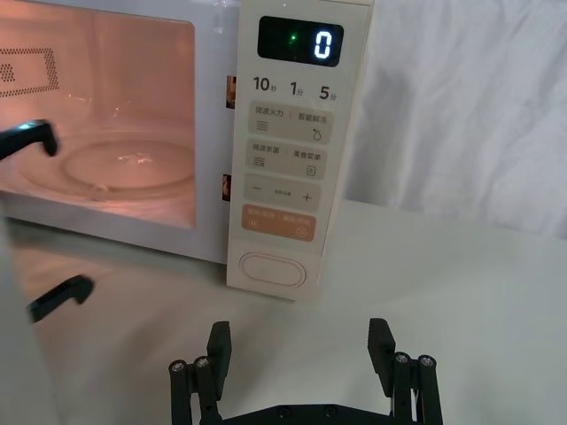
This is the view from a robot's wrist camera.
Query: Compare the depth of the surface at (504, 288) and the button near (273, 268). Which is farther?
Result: Probably the surface at (504, 288).
